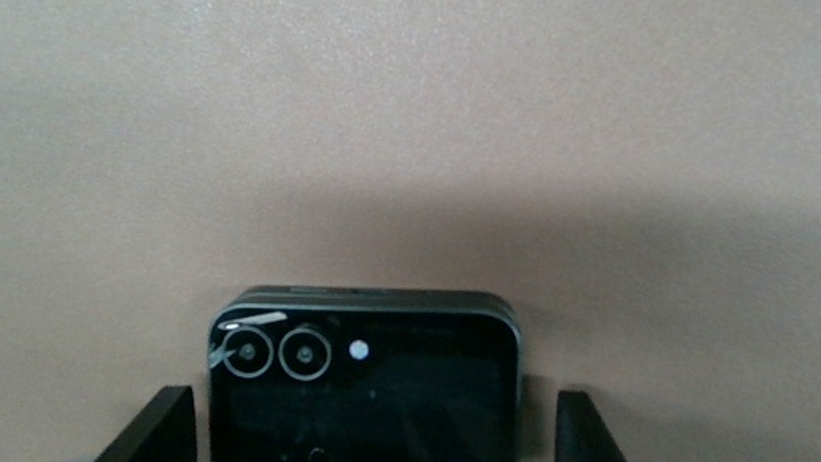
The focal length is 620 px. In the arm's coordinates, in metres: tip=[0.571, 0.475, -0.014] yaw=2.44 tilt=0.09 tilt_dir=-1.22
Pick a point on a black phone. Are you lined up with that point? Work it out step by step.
Black phone: pixel (366, 435)
Spot straight below the gripper: (381, 405)
Gap right in the picture ≈ 0.000 m
Gap up in the picture ≈ 0.005 m, after correcting for the viewing angle (in raw pixels, the point is below the landing spot)
Picture right, in the arm's axes = (cos(yaw), sin(yaw)) = (cos(2.44), sin(2.44)) = (-0.764, 0.645)
Picture up, in the arm's axes = (-sin(yaw), cos(yaw)) = (-0.645, -0.764)
Move = gap right * picture right + gap up * picture up = 0.000 * (-0.764, 0.645) + 0.005 * (-0.645, -0.764) = (-0.003, -0.004) m
Goal = tip + move = (0.571, 0.475) + (-0.003, -0.004) = (0.568, 0.471) m
Distance to move = sqrt((-0.003)^2 + (-0.004)^2) = 0.005 m
Lined up (within 0.02 m)? 0.005 < 0.02, so yes
